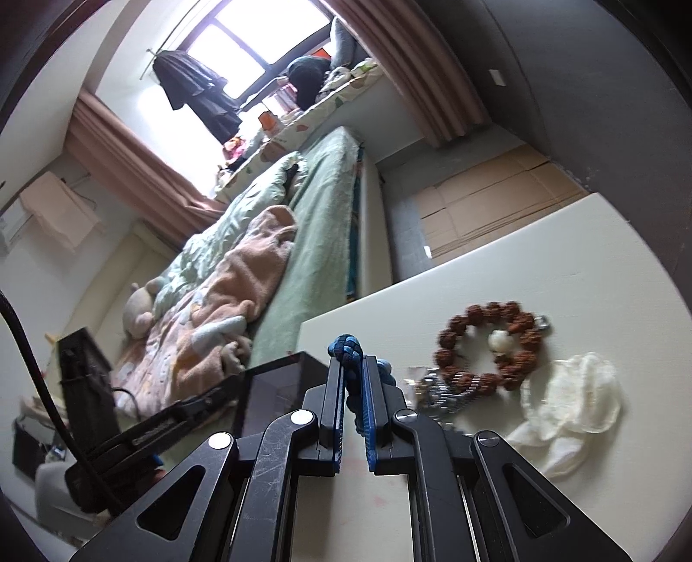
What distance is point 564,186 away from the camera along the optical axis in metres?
0.687

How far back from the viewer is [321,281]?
499 millimetres

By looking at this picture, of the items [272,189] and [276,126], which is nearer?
[272,189]

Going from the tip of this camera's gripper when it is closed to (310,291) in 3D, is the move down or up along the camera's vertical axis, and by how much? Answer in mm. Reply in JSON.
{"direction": "up", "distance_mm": 48}

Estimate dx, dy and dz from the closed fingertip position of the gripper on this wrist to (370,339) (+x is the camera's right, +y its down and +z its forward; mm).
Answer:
(21, 10, 164)

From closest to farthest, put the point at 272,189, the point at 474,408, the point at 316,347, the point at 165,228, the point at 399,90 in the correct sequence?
the point at 474,408 < the point at 316,347 < the point at 272,189 < the point at 399,90 < the point at 165,228

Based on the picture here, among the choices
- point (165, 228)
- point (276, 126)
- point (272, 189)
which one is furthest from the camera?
point (165, 228)

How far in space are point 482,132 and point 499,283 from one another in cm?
151.4

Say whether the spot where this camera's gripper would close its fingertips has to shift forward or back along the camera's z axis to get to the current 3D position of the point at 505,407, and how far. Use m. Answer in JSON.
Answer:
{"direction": "forward", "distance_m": 0.036}

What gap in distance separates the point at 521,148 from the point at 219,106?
2137 mm

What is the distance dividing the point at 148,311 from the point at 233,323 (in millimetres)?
1204

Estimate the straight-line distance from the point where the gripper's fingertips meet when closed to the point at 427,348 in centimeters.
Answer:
13.3

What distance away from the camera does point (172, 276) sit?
130.3 cm

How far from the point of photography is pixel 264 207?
2.565 feet

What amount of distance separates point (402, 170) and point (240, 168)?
114.5 centimetres

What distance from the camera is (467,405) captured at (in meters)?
0.186

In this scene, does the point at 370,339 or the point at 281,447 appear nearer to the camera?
the point at 281,447

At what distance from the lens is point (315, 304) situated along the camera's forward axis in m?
0.454

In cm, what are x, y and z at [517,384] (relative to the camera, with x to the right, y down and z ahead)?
(12.3, 6.4, 16.0)

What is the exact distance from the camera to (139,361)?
3.603 feet

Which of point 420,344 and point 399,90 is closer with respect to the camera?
point 420,344

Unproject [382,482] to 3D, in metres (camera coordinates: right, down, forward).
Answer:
(0.027, 0.157, 0.186)

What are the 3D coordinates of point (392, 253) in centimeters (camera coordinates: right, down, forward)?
(17.8, -18.7, 110.1)

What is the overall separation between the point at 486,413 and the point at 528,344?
0.202ft

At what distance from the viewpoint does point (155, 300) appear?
1212 millimetres

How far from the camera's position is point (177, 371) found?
1.225 feet

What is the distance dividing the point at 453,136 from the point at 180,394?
1669 millimetres
